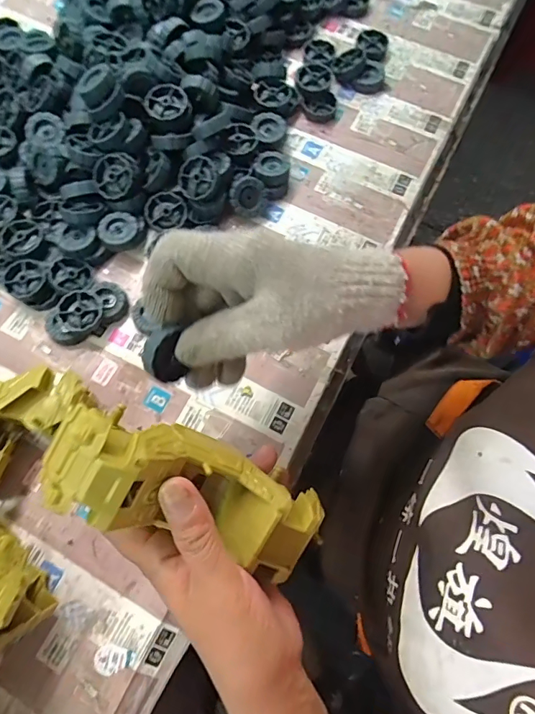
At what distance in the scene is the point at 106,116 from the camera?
1.384ft

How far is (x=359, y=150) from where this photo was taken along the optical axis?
0.493 metres

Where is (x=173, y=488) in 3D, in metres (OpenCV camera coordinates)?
(-0.049, 0.068, 0.227)

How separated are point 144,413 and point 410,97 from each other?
46.0cm

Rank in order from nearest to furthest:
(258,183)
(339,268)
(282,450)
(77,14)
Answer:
1. (339,268)
2. (282,450)
3. (258,183)
4. (77,14)

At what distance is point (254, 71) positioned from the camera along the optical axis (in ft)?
1.610

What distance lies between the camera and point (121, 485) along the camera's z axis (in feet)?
0.707

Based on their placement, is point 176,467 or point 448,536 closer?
point 176,467

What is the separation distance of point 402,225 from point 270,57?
0.836 ft

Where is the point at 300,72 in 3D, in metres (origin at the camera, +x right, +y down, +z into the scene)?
(0.035, -0.316, 0.492)

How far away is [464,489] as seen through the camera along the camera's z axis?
293 mm

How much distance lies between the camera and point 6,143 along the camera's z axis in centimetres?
44.5

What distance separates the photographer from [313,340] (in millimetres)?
270

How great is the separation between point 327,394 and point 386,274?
160 mm

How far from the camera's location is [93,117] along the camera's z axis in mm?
426

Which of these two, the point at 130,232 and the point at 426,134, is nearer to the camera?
the point at 130,232

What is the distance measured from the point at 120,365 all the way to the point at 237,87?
1.062 feet

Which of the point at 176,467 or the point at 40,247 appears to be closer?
the point at 176,467

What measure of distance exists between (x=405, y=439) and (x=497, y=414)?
151 millimetres

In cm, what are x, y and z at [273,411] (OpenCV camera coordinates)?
(0.5, 4.8, 39.4)

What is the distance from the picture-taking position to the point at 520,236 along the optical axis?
315 mm

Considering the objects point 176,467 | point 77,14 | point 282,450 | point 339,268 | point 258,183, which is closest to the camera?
point 176,467
